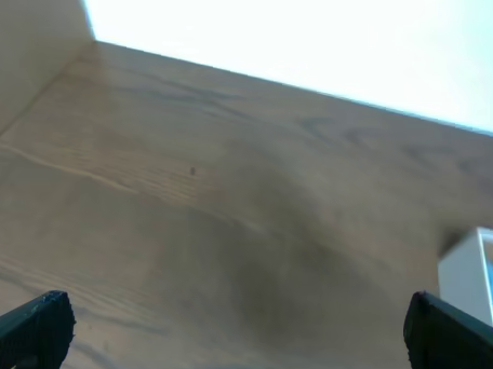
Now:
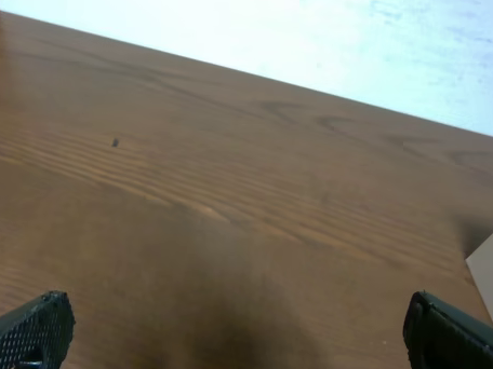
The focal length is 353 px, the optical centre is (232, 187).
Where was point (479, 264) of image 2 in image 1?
[443, 273]
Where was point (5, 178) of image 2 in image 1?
[130, 205]
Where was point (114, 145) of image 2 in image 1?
[192, 173]
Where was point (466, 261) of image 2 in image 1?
[437, 266]
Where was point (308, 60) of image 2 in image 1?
[344, 77]
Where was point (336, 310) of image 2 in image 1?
[333, 297]
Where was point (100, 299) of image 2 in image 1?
[192, 286]
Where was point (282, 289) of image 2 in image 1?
[299, 283]
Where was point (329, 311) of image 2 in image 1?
[328, 298]
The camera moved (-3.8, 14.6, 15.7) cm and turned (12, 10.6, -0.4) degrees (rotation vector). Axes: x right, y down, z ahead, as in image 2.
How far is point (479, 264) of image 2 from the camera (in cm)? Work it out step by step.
In image 1: (443, 273)
Lens distortion: small
Corrected for the turn = (443, 273) rotated by (-12, -10.6, 0.4) degrees = (373, 346)
Disparity in x = 373 - 479 = -106 px
Pixels from centre = 373 - 232 = 141 px
Depth = (focal length · move right - pixels from centre · move ahead) / disparity = (353 · (-3.8) - 141 · 15.7) / (-106) = (-1341.4 - 2213.7) / (-106) = -3555.1 / (-106) = 33.5 cm
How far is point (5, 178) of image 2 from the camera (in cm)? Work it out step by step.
In image 1: (130, 205)
Lens distortion: small
Corrected for the turn = (130, 205) rotated by (-12, -10.6, 0.4) degrees = (49, 285)
Disparity in y = 285 - 178 = 107 px
Pixels from centre = 285 - 187 = 98 px
Depth = (focal length · move down - pixels from centre · move ahead) / disparity = (353 · 14.6 - 98 · 15.7) / 107 = (5153.8 - 1538.6) / 107 = 3615.2 / 107 = 33.8 cm
